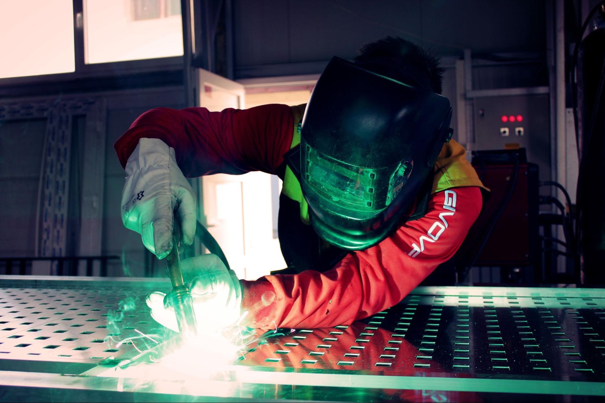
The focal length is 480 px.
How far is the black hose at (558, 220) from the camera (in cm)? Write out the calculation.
Opposite edges: (550, 195), (567, 247)
Real size ≈ 28.5 cm
Size in pixels = √((567 - 550)² + (247 - 195)²) = 55 px
Distance = focal length × real size / size in pixels = 480 × 28.5 / 55 = 248.7 cm
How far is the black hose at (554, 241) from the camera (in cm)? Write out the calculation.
Opposite edges: (539, 236), (567, 244)
Real size ≈ 16.9 cm
Size in pixels = √((567 - 539)² + (244 - 236)²) = 29 px
Distance = focal length × real size / size in pixels = 480 × 16.9 / 29 = 279.7 cm
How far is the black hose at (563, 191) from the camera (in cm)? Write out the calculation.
Opposite edges: (540, 182), (572, 211)
Real size ≈ 25.7 cm
Size in pixels = √((572 - 540)² + (211 - 182)²) = 43 px
Distance = focal length × real size / size in pixels = 480 × 25.7 / 43 = 286.9 cm
